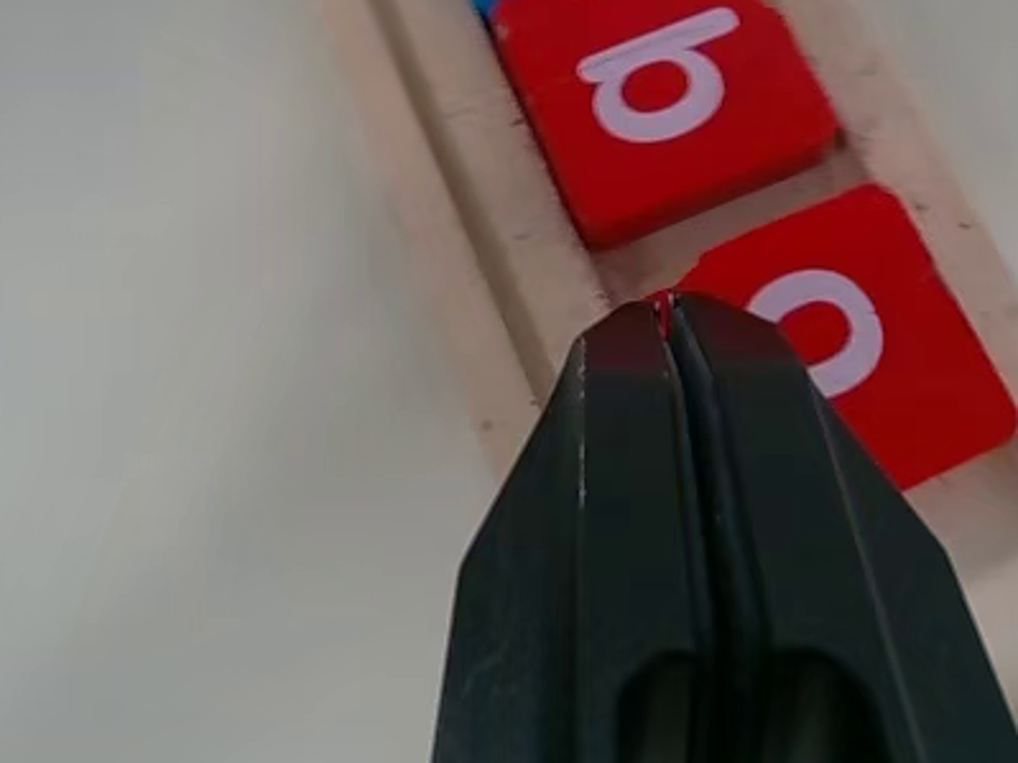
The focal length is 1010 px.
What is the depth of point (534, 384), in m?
0.111
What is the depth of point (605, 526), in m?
0.062
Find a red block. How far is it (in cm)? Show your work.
Pixel: (672, 98)
Endpoints: (535, 132), (788, 28)
Size in pixels = √((788 - 535)² + (132 - 28)²) = 274 px
Real size ≈ 3.2 cm
Depth = focal length · real size / size in pixels = 1010 · 3.2 / 274 = 11.8 cm
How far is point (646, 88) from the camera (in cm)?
11.5
